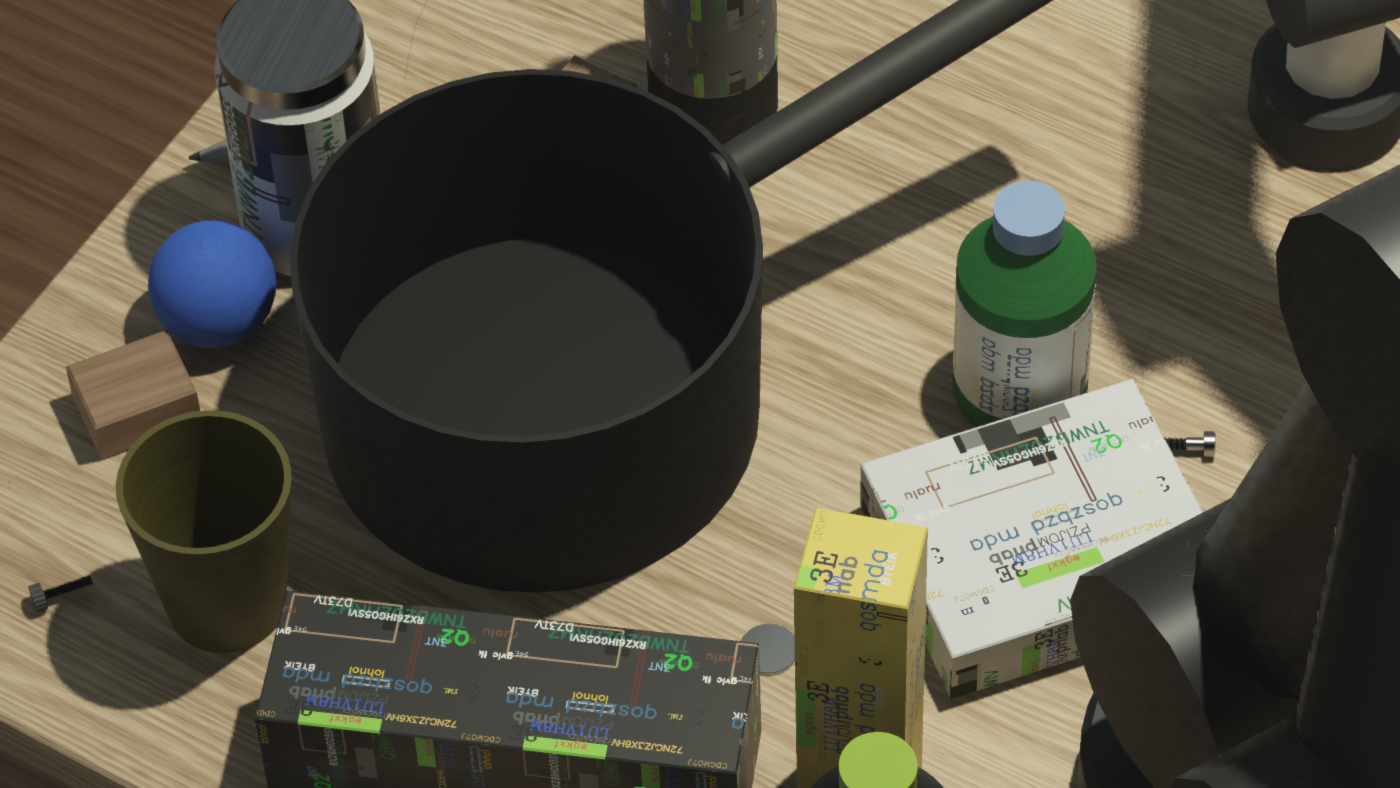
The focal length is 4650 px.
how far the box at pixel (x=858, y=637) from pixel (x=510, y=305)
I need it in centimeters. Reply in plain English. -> As the crow flies, the box at pixel (x=858, y=637) to pixel (x=510, y=305) is 35 cm.
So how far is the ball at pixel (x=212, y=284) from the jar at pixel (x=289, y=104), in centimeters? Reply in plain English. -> Measured in 3D, the distance from the ball at pixel (x=212, y=284) to the jar at pixel (x=289, y=104) is 9 cm.
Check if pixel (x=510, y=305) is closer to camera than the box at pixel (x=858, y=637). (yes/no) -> no
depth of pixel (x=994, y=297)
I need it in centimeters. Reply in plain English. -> Looking through the camera, pixel (x=994, y=297) is about 197 cm away.
